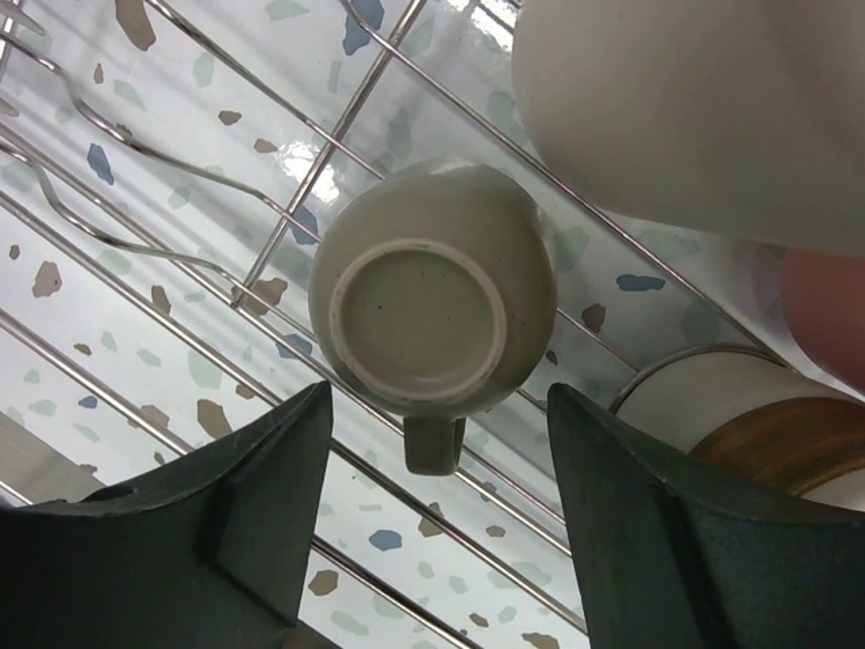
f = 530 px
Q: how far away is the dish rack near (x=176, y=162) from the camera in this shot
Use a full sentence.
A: From the viewpoint of this photo, the dish rack near (x=176, y=162) is 20.2 centimetres away.
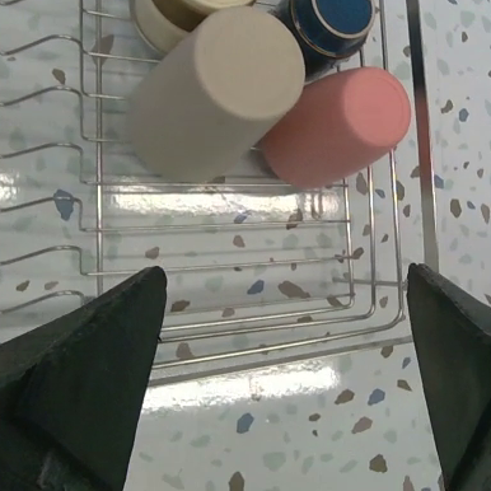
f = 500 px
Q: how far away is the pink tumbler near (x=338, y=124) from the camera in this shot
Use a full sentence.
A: From the viewpoint of this photo, the pink tumbler near (x=338, y=124) is 30.1 centimetres away.
